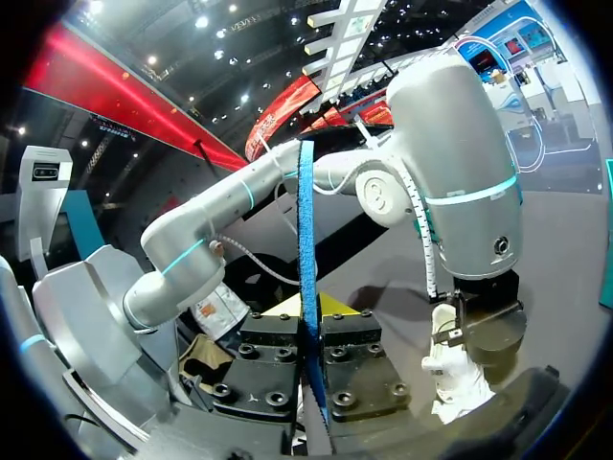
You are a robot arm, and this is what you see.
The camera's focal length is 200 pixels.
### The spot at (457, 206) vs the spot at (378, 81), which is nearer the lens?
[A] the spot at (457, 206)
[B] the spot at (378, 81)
A

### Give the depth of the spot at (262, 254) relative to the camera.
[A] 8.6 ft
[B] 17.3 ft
A

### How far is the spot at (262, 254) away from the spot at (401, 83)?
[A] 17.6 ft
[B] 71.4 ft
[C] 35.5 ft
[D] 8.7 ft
D

